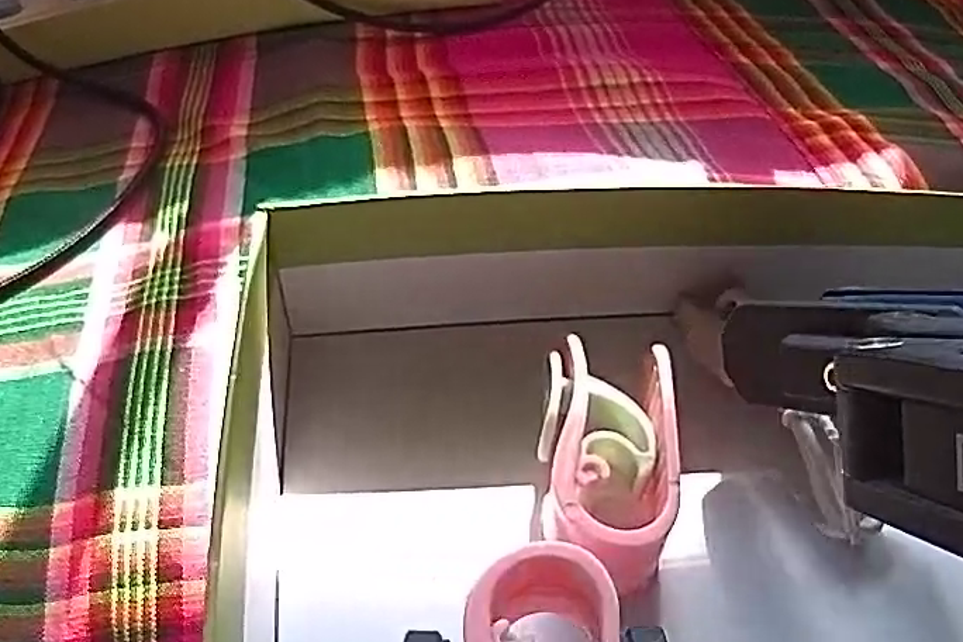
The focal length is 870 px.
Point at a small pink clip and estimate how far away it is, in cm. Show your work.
Position in the image: (611, 497)
Edges: (548, 462), (679, 465)
Size in pixels = sqrt((679 - 548)^2 + (465 - 462)^2) = 131 px
Real size: about 2.2 cm
Depth = focal length * real size / size in pixels = 870 * 2.2 / 131 = 14.6 cm
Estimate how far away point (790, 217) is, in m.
0.171
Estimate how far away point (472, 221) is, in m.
0.163
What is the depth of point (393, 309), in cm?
17.6
